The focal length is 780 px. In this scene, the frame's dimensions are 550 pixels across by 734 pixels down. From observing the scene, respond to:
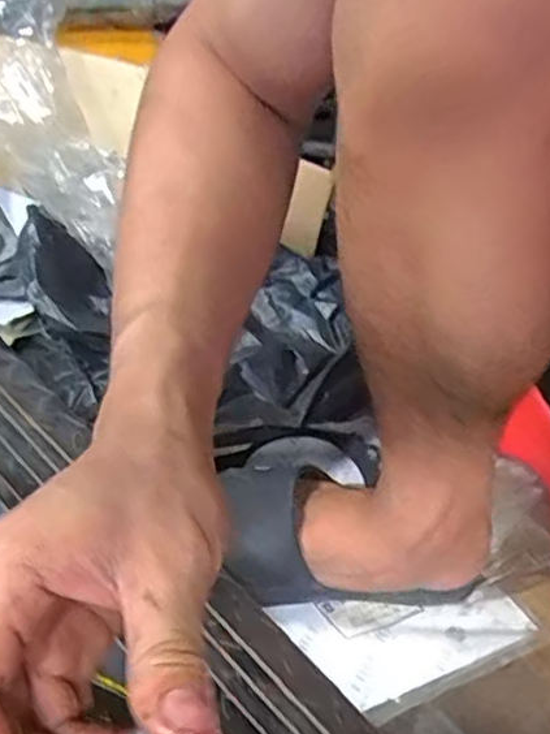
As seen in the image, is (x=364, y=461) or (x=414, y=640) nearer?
(x=414, y=640)

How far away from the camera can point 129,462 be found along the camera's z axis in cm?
24.1

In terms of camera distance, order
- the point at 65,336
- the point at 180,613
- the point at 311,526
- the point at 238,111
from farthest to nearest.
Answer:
the point at 65,336
the point at 311,526
the point at 238,111
the point at 180,613

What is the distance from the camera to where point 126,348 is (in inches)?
11.63

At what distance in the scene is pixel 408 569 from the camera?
52.0cm

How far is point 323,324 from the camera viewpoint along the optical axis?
0.73m

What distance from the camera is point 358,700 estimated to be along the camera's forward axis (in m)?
0.52

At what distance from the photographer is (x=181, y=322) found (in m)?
0.30

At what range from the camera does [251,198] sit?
38.1cm

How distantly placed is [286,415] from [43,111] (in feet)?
1.38

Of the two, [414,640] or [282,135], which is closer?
[282,135]

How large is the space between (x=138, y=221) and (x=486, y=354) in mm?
162

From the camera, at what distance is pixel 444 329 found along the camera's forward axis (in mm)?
353

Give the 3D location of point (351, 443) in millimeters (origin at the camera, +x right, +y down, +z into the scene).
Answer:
(63, 68, 672)

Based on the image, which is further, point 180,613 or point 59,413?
point 59,413

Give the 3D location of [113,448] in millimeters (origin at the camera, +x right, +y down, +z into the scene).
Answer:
(-53, 27, 252)

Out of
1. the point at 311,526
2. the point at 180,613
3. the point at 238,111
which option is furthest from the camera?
the point at 311,526

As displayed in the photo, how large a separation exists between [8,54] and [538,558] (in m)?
0.71

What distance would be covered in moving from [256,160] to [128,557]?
0.735ft

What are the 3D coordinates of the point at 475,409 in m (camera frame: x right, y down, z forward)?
(0.097, 0.023, 0.401)

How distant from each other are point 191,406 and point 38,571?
9.1 centimetres

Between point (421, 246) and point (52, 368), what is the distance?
395 mm

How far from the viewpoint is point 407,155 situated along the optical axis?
0.972ft
